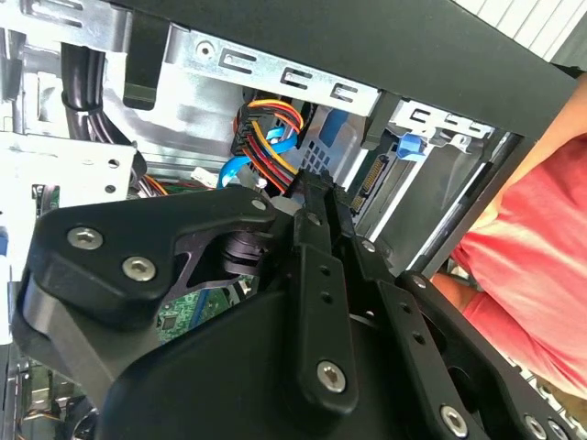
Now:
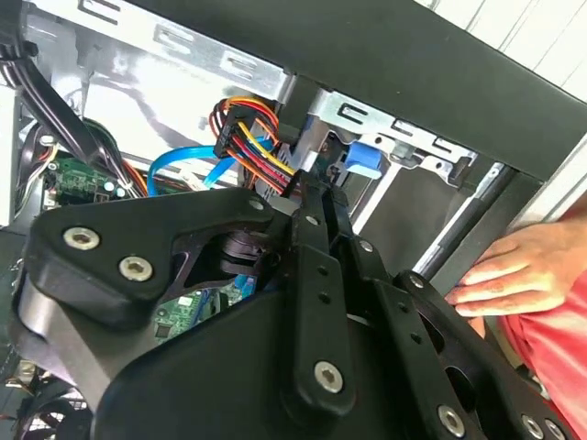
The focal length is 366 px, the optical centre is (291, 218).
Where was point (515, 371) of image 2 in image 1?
on the gripper
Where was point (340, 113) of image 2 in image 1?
[411, 116]
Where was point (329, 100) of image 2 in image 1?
[406, 108]
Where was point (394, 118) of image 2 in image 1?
[448, 113]
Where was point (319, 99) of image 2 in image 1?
[397, 108]
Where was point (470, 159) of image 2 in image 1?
[489, 133]
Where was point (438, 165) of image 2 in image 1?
[462, 140]
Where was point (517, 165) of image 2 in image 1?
[523, 133]
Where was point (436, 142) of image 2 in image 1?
[471, 125]
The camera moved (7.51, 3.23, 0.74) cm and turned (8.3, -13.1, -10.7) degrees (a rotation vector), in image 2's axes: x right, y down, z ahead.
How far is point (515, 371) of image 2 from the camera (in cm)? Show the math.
Match in image 1: it moves with the camera, so can't triangulate
Depth ≈ 9.2 cm
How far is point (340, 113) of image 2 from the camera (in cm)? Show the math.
Match in image 1: (411, 116)
Lens distortion: small
With the camera's turn undone = (411, 116) rotated by (-8.3, 13.1, 10.7) degrees = (522, 197)
Disparity in x = 522 − 340 = 182 px
Pixels from centre = 522 − 291 = 231 px
Depth = (focal length × move right − pixels from centre × move ahead) ÷ disparity = (366 × 7.51 − 231 × 0.74) ÷ 182 = (2748.66 − 170.94) ÷ 182 = 2577.72 ÷ 182 = 14.2 cm
